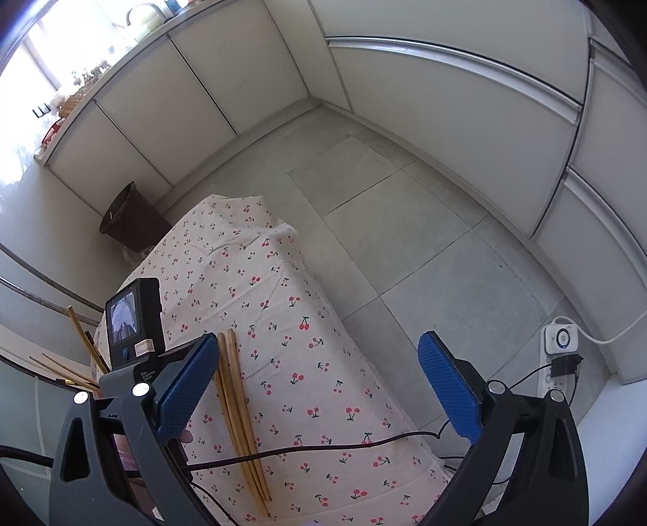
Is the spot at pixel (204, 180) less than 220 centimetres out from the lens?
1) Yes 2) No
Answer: 1
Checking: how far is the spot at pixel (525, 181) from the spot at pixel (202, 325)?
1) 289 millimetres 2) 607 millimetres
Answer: 2
